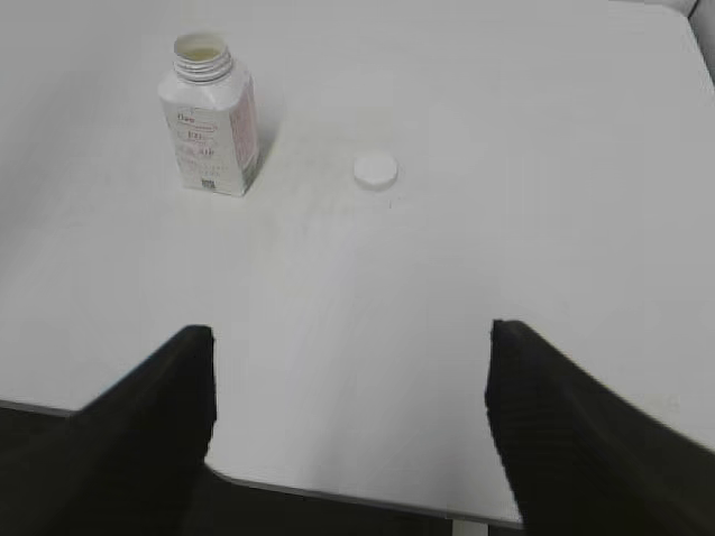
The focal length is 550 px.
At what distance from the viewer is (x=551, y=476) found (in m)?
0.091

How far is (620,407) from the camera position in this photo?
85mm

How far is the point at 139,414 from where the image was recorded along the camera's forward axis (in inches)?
3.32

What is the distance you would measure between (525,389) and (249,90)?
346 millimetres

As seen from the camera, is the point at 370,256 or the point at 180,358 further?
the point at 370,256

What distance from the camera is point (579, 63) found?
1.799 feet

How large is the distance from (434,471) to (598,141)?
32.8 centimetres

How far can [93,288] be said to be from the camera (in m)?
0.390

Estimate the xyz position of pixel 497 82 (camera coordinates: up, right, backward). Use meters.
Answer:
(0.180, 0.136, -0.529)

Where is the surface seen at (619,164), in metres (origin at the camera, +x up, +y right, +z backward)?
(0.089, 0.224, -0.472)

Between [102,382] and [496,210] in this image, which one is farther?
[496,210]

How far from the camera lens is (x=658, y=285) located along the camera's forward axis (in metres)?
0.406

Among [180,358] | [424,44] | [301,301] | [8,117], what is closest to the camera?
[180,358]

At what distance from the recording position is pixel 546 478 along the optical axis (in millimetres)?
94

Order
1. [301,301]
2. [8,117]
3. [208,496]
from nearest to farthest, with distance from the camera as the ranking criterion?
1. [208,496]
2. [301,301]
3. [8,117]

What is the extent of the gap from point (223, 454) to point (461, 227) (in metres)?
0.237

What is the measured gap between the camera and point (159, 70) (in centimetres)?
52.4

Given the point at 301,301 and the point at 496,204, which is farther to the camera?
the point at 496,204

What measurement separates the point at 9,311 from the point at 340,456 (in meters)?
0.244

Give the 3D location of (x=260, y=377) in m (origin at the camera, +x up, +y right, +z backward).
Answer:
(-0.070, -0.062, -0.357)

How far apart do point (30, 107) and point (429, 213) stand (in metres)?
0.366

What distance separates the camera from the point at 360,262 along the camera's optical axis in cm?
40.9

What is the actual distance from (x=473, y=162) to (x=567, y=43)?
0.207m
